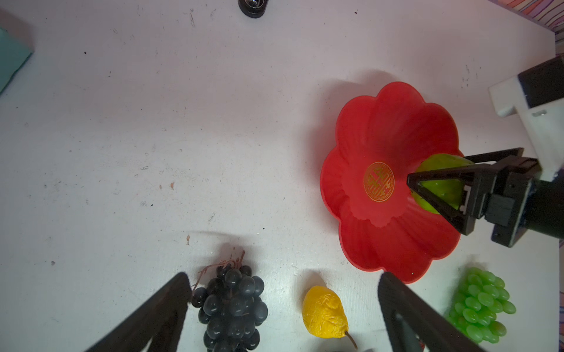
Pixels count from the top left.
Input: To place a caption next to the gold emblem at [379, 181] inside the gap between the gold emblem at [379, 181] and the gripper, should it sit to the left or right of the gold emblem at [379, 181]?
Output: left
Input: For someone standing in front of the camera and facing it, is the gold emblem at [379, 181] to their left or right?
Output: left
